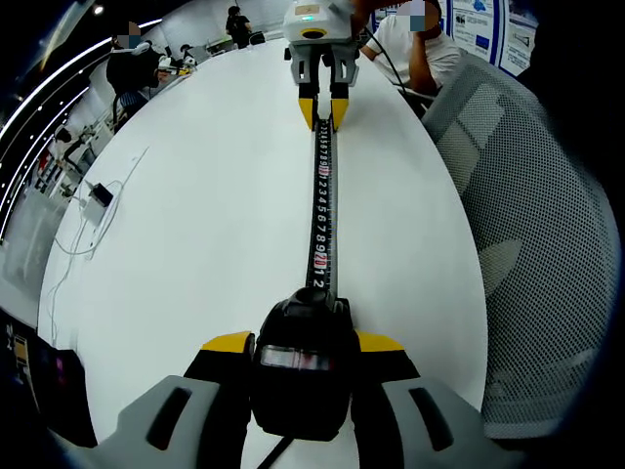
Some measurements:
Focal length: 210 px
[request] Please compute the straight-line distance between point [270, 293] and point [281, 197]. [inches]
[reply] ~4.0 inches
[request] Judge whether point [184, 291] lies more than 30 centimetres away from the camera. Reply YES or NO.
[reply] NO
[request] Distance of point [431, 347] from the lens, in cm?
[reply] ~13.3 centimetres
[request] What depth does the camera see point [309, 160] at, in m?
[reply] ~0.241 metres
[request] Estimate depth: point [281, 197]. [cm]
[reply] ~21.8 centimetres
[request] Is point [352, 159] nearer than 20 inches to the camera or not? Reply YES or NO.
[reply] YES
